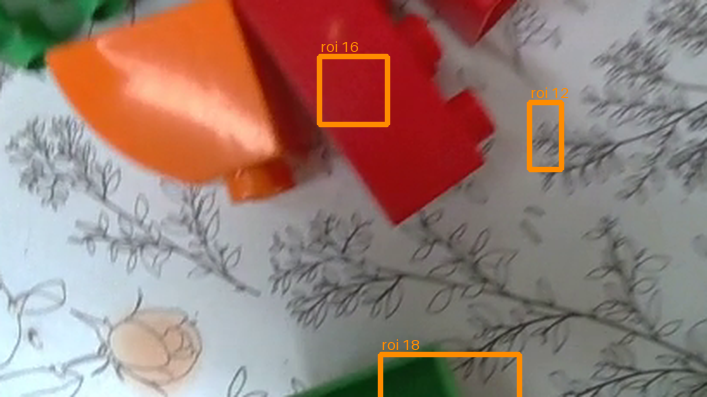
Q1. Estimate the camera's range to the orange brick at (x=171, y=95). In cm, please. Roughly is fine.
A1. The camera is 11 cm from the orange brick at (x=171, y=95).

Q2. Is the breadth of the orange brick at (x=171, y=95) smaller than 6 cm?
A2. yes

